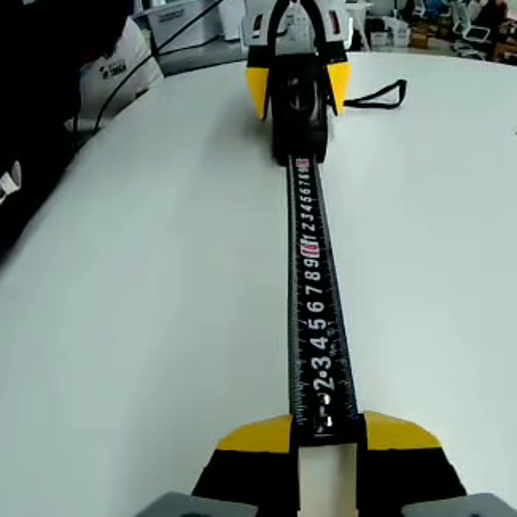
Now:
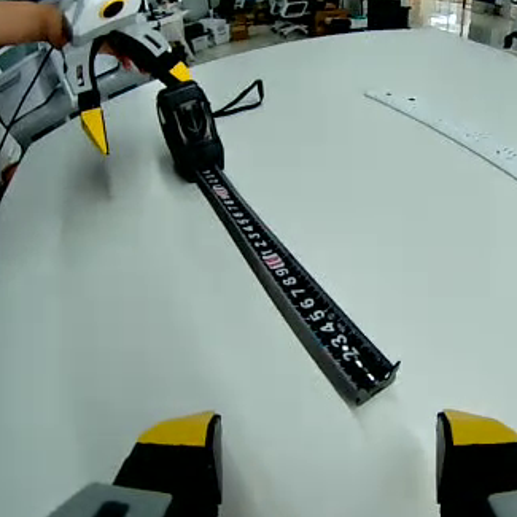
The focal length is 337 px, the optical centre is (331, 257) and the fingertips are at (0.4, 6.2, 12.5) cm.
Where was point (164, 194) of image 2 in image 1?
[252, 168]
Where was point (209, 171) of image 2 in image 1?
[305, 158]
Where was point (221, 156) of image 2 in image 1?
[322, 146]
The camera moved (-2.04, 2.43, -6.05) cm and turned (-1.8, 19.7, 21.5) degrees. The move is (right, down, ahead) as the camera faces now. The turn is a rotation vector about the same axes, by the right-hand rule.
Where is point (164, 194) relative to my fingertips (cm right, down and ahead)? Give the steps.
Match in image 1: (252, 168)
Lens distortion: too large to triangulate
Estimated depth ≈ 28.4 cm
Right of the camera ≈ -15.7 cm
Down from the camera ≈ -5.9 cm
From the fingertips = (right, down, depth) - fingertips = (-15.7, -5.9, 28.4) - (0.4, 6.2, 12.5) = (-16.1, -12.1, 15.9) cm
Between the fingers? no
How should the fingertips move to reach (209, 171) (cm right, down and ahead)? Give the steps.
Match in image 1: (305, 158)
Lens distortion: too large to triangulate
Estimated depth ≈ 29.0 cm
Right of the camera ≈ -11.4 cm
Down from the camera ≈ -8.0 cm
From the fingertips = (right, down, depth) - fingertips = (-11.4, -8.0, 29.0) - (0.4, 6.2, 12.5) = (-11.8, -14.2, 16.5) cm
Between the fingers? no
